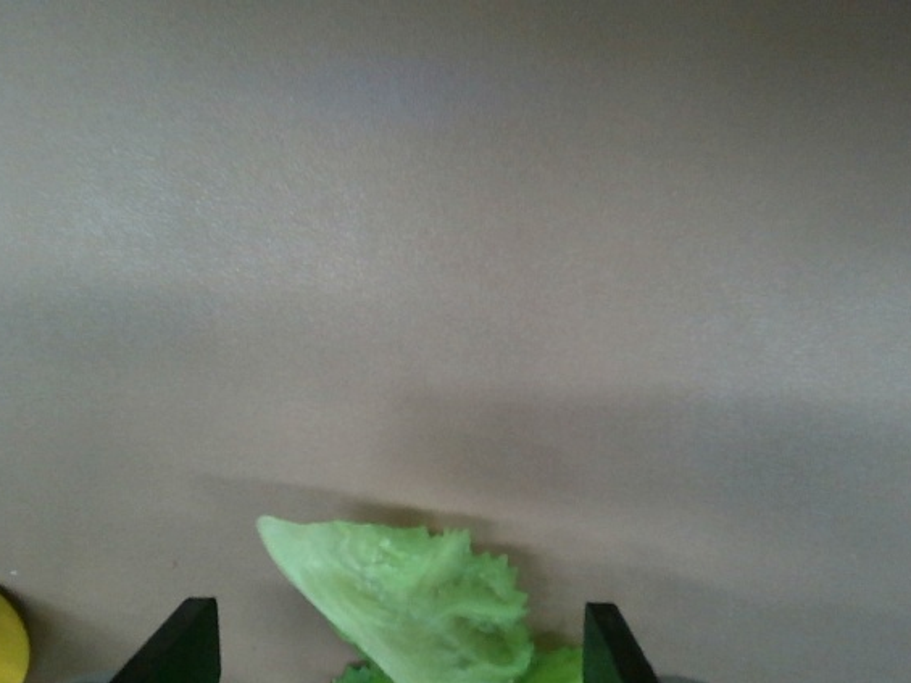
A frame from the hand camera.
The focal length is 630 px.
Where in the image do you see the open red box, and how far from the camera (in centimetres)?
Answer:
Not in frame
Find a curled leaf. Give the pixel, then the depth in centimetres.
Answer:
(428, 645), 16 cm
